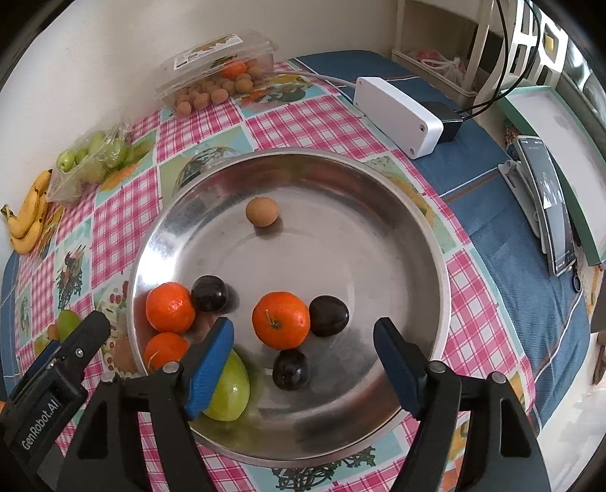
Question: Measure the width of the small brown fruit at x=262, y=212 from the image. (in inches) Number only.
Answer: 1.1

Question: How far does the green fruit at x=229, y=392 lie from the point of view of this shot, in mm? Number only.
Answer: 116

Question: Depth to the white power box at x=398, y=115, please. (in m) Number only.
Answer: 0.186

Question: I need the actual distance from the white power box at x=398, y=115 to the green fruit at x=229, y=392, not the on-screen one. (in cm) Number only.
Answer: 27.2

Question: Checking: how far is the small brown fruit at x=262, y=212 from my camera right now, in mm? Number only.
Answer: 173

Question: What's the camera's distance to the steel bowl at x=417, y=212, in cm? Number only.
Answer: 14.4

